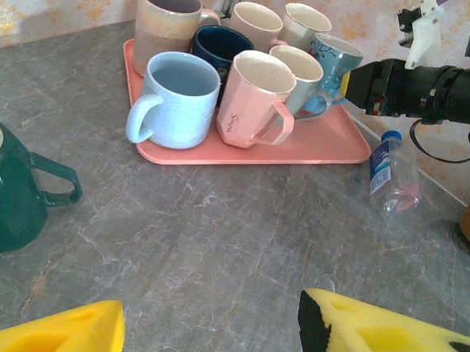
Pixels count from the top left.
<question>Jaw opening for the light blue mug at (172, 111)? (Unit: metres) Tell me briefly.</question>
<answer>Approximately 0.091m.</answer>
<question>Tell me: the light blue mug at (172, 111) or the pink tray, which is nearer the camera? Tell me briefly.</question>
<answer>The light blue mug sits closer.</answer>
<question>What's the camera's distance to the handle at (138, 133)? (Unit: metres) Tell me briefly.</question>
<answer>Estimated at 0.381m.</answer>
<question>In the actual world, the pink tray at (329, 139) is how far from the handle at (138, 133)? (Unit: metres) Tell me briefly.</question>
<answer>Around 0.325m, point to point.</answer>
